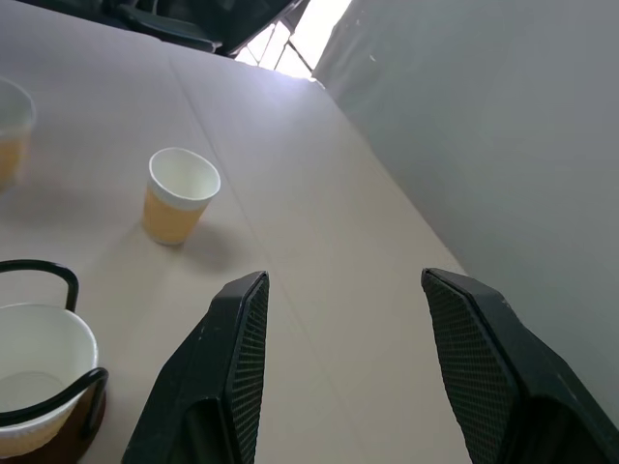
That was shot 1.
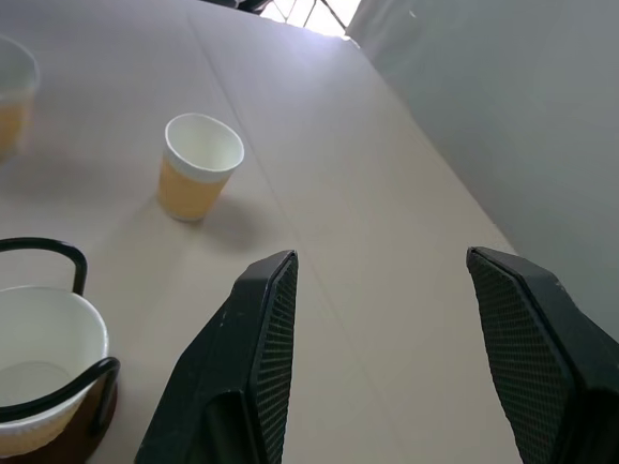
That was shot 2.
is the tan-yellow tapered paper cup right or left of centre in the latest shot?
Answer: Left.
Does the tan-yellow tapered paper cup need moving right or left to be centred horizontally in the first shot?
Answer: Right.
